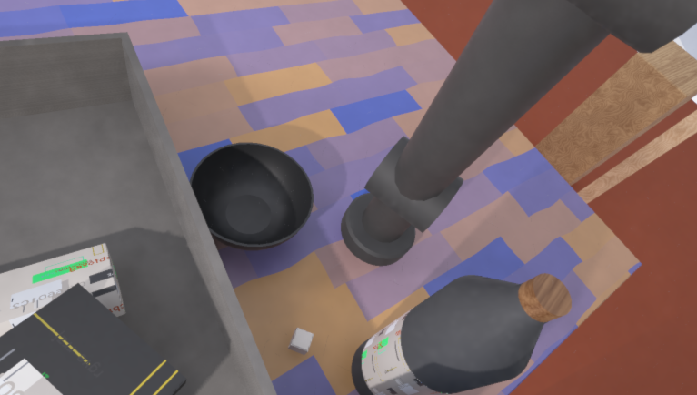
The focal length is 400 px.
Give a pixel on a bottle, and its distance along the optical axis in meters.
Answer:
(457, 339), 0.315 meters

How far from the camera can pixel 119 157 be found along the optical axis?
1.856 feet

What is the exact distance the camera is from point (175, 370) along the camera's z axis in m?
0.37

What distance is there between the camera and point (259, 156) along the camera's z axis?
58.8cm

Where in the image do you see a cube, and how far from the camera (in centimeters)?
(301, 341), 49.2 centimeters

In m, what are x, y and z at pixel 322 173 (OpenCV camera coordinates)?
(-0.045, -0.040, 0.667)

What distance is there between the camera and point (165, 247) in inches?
20.47

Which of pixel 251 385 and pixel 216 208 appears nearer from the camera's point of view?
pixel 251 385

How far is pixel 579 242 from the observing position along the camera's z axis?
0.77m

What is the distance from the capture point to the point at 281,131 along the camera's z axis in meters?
0.69

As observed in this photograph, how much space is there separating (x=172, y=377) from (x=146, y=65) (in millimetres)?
529

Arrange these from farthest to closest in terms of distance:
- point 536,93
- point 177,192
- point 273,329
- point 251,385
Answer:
point 273,329
point 177,192
point 251,385
point 536,93

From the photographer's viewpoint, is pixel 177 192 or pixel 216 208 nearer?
pixel 177 192

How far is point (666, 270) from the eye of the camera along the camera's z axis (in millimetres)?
2182

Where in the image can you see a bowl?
(252, 195)

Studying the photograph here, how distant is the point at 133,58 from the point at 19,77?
146 mm

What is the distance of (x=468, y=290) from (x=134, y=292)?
0.39 meters

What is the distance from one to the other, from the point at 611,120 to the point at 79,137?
1.95 metres

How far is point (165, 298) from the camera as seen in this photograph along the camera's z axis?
0.49 m

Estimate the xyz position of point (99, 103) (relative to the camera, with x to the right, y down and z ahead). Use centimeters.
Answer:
(-37.9, -14.3, 59.8)
